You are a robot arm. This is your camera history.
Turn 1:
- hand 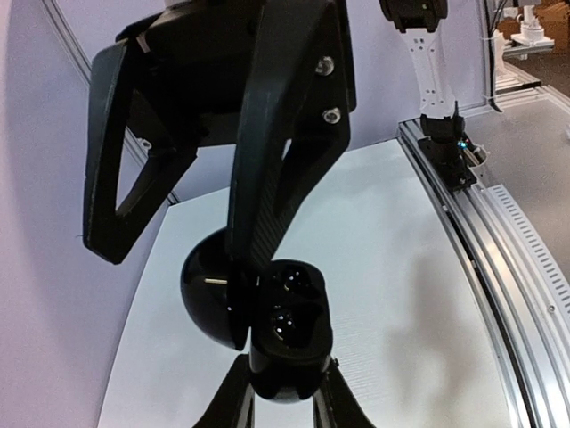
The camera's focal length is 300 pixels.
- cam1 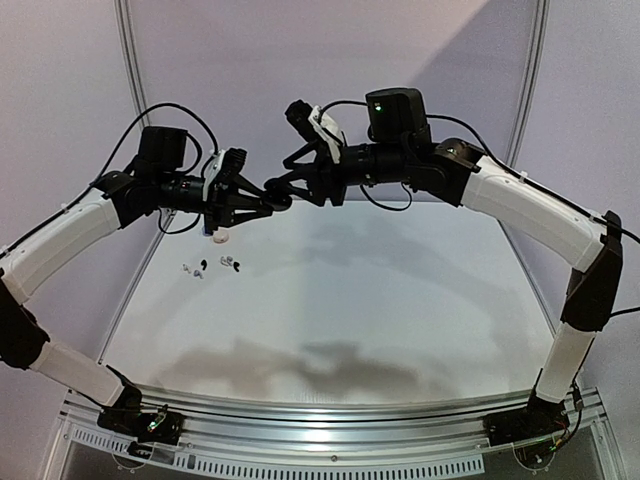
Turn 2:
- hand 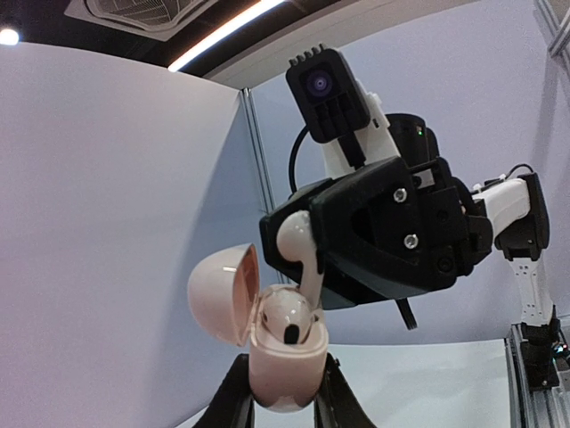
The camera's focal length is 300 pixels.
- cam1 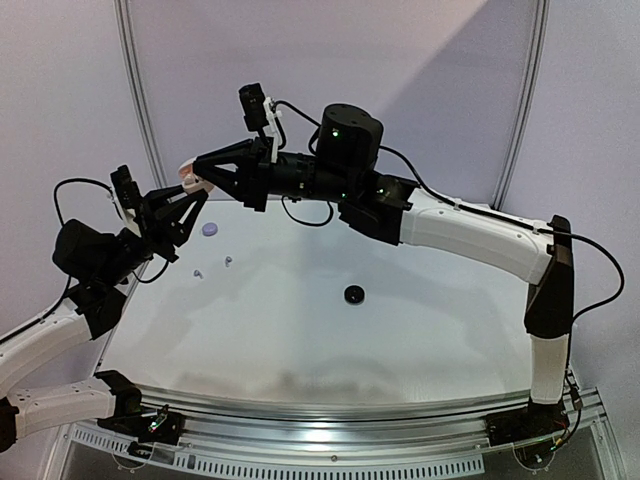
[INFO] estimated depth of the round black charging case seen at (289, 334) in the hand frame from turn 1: 0.067 meters
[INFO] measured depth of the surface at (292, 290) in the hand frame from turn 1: 0.081 meters
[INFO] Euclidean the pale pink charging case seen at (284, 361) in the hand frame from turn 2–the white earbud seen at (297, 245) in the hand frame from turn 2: 0.033 meters
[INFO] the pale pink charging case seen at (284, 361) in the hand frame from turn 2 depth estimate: 0.066 meters
